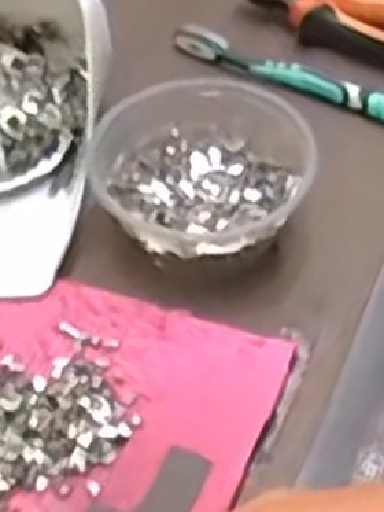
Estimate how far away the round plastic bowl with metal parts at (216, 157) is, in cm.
53.4
